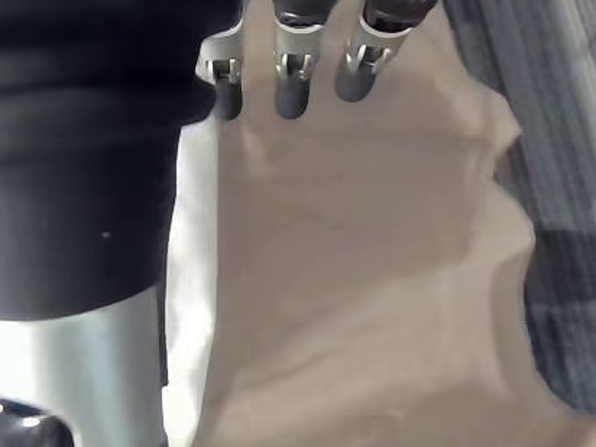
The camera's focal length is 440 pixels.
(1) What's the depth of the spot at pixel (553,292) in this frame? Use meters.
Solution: 0.595 meters.
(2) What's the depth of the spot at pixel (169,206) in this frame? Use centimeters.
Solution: 5.9 centimeters.
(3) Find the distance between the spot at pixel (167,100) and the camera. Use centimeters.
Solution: 5.0 centimeters.
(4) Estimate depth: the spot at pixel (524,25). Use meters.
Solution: 0.610 meters.
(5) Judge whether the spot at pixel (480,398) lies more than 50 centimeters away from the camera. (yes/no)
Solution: No.
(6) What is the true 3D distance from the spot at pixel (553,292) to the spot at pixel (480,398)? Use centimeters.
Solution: 34.5 centimeters.
